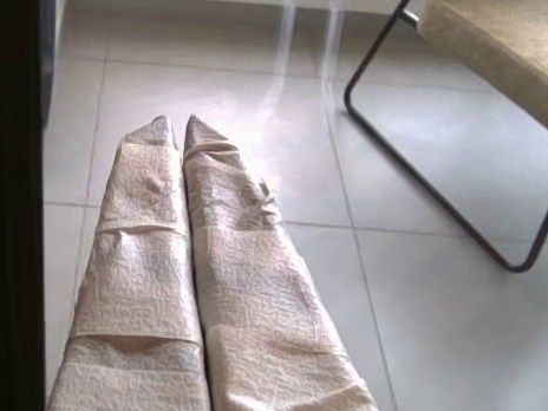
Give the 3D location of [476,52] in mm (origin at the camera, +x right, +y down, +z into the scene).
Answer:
(408, -315, 1713)

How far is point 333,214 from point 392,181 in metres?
0.20

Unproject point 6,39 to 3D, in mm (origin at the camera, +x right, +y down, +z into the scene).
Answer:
(-225, -140, 625)

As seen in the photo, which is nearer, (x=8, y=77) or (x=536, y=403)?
(x=8, y=77)

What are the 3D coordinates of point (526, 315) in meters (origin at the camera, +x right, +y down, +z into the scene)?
(0.497, 0.226, 1.700)

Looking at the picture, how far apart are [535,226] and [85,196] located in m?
1.02

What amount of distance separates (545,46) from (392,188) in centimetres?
44.2

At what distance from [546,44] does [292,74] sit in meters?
0.66

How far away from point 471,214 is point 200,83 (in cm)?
73.5

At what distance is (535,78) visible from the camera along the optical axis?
1601 mm

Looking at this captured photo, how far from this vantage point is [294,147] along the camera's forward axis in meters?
1.94

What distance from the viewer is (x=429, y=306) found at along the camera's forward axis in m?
1.67

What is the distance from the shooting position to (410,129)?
205.6 cm

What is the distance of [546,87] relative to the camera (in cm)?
158.5

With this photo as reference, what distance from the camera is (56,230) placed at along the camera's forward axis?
1592mm

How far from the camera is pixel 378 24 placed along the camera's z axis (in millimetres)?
2356

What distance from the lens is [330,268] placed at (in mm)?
1680

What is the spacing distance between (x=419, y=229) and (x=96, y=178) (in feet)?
2.40

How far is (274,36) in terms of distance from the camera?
224.3cm
